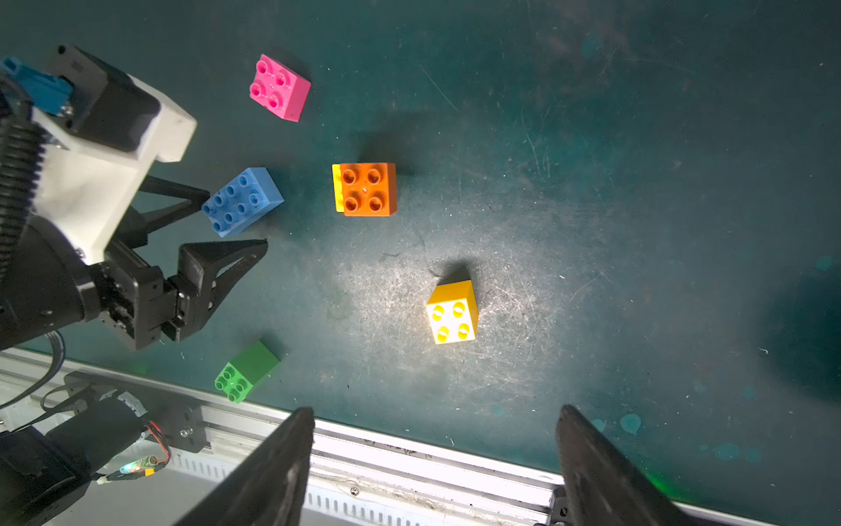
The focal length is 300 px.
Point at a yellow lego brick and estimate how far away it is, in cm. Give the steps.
Location: (451, 305)
Endpoints: (447, 284), (458, 341)
Apparent span = √((458 - 447)² + (341 - 284)²) = 58 px
Actual span ≈ 4.3 cm
Depth = focal length · actual span / apparent span = 300 · 4.3 / 58 = 22.2 cm
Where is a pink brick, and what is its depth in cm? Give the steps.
Location: (278, 86)
Endpoints: (268, 109), (289, 70)
Apparent span = √((289 - 268)² + (109 - 70)²) = 44 px
Actual span ≈ 3.2 cm
Depth = focal length · actual span / apparent span = 300 · 3.2 / 44 = 21.8 cm
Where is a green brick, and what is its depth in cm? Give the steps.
Location: (246, 369)
Endpoints: (233, 359), (258, 384)
Apparent span = √((258 - 233)² + (384 - 359)²) = 35 px
Actual span ≈ 3.3 cm
Depth = focal length · actual span / apparent span = 300 · 3.3 / 35 = 28.3 cm
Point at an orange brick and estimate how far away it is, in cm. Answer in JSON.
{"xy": [369, 179], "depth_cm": 18.6}
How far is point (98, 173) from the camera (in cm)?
15.8
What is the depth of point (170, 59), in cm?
26.0
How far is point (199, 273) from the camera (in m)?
0.20
